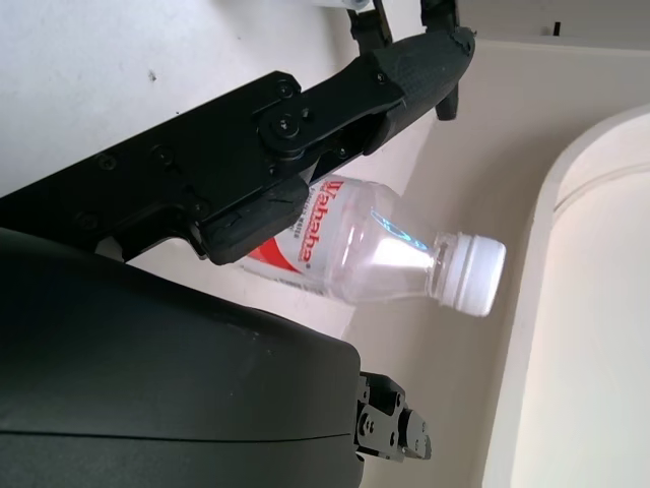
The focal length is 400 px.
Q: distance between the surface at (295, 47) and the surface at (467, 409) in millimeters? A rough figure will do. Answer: 575
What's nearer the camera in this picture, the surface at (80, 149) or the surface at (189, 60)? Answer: surface at (80, 149)
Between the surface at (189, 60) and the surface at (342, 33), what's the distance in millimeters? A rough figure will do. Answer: 182
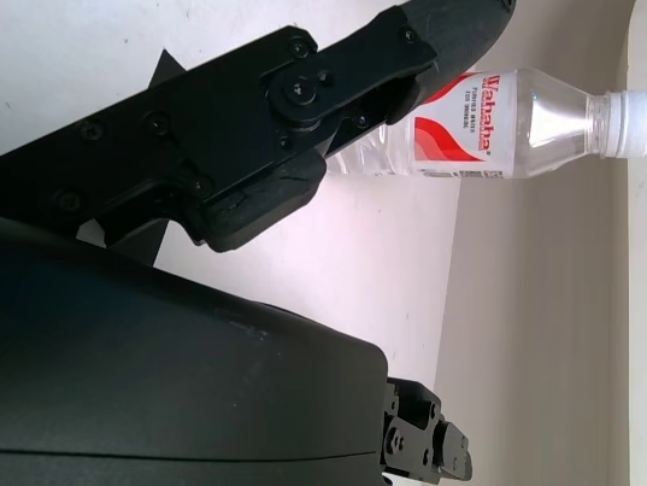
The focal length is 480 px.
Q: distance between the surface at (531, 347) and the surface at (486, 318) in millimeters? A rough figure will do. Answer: 76
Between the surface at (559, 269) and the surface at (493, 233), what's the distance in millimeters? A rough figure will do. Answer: 111
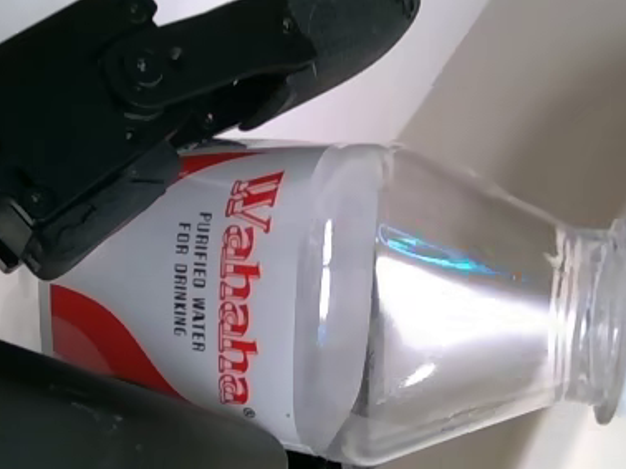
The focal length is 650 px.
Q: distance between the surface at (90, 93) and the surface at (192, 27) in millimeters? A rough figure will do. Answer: 17
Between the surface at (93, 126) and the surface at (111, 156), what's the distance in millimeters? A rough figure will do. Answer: 4
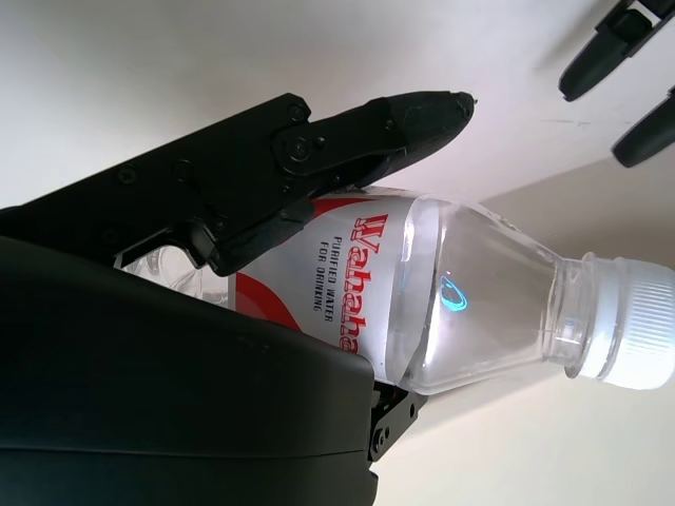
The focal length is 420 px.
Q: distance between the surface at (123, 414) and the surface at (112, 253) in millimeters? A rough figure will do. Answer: 29
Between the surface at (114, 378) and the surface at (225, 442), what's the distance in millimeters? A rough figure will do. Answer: 19
